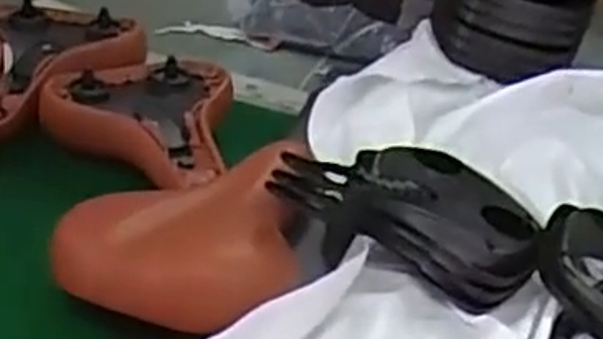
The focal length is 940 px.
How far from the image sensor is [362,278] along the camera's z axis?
2.405 feet

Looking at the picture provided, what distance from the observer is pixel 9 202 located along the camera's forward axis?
34.31 inches

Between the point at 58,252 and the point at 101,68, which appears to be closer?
the point at 58,252

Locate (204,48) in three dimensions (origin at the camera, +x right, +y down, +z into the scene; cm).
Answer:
(-12.5, -15.4, 120.6)

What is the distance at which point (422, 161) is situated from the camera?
2.692ft

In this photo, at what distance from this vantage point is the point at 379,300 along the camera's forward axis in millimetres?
706

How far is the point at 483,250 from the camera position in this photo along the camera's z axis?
721 millimetres

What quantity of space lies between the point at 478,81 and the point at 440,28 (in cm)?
9.6

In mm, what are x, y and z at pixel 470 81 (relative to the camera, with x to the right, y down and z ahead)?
(192, -100, 1115)

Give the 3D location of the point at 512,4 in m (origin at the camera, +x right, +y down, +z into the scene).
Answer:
(0.246, -0.193, 1.147)

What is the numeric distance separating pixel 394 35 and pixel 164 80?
0.349 meters

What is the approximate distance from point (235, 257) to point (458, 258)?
17.0 cm

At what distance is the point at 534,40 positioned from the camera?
1159 mm

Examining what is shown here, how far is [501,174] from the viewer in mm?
912

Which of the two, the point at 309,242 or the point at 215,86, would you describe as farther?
the point at 215,86

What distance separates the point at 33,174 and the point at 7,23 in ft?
0.765

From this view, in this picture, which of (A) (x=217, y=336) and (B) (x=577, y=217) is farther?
(B) (x=577, y=217)

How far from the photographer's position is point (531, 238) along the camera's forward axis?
2.474ft

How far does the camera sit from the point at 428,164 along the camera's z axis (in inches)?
32.31

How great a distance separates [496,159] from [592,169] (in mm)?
90

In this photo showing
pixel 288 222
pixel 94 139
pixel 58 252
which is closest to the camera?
pixel 58 252

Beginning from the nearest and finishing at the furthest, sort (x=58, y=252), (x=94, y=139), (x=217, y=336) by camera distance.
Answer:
(x=217, y=336)
(x=58, y=252)
(x=94, y=139)

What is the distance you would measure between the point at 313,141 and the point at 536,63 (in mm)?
348
